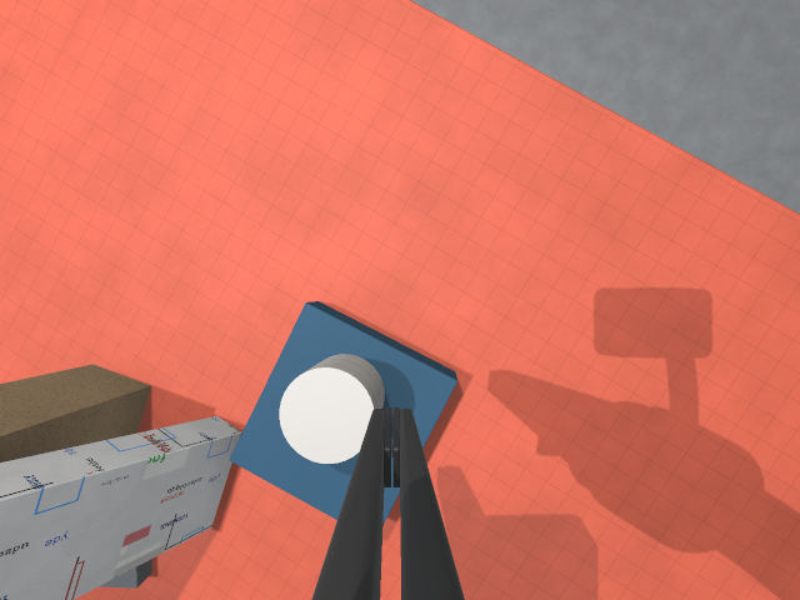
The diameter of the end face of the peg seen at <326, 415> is 0.05 m.
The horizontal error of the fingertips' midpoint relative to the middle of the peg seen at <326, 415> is 0.04 m.
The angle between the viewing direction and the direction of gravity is 5 deg.
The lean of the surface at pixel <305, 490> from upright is 90 deg.
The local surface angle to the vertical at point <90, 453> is 0 deg.
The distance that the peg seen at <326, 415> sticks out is 0.04 m.
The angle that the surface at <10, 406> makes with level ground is 90 deg.
